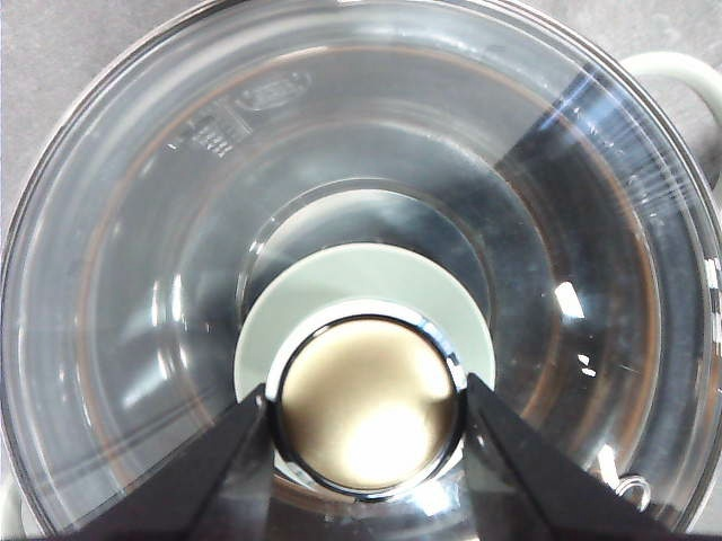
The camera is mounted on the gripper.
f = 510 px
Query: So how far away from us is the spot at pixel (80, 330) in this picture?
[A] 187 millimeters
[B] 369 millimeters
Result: [A]
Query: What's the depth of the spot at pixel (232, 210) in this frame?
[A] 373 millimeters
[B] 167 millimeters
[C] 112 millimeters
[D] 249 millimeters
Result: [D]
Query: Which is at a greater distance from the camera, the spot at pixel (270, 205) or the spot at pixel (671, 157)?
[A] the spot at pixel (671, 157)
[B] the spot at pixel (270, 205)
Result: [B]
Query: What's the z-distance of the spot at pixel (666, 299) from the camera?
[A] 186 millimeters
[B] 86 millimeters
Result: [A]
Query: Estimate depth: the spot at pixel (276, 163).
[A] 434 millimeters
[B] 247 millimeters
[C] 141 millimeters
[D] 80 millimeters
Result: [B]
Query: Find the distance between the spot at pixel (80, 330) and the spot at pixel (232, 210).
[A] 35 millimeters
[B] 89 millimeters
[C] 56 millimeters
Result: [B]
